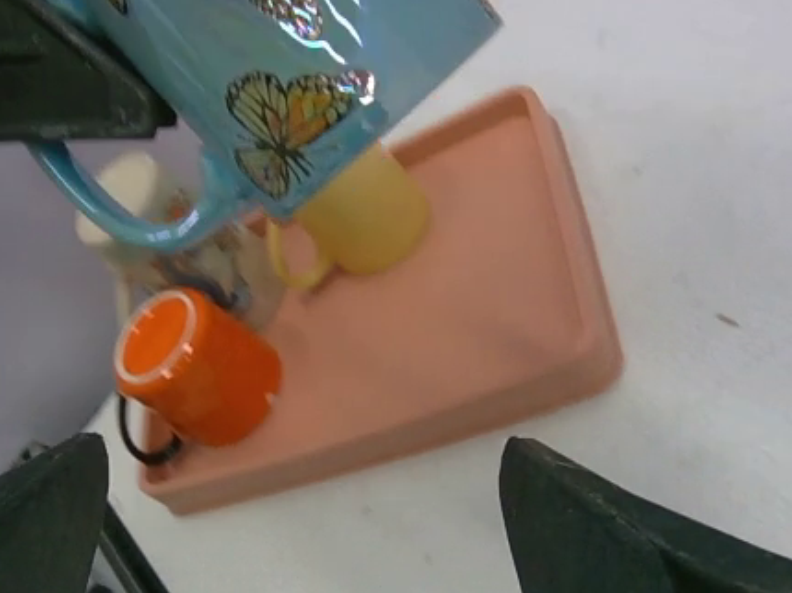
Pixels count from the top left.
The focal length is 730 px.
**Sweeping your eyes across this photo in one direction, from which side, left or right, should you start so that the orange mug @ (188, 360) is seen before the yellow handle?**
left

**Scanning this photo from bottom to top, which do you reach first, the blue mug @ (291, 37) or the yellow handle?**
the yellow handle

**Which appears later when sweeping across the photo from right to left, the yellow handle or the orange mug @ (188, 360)?**
the orange mug

**Ranking the objects by how close they appear to the image's bottom edge, closest first, does the blue mug @ (291, 37) rank above the orange mug @ (188, 360)?**
no

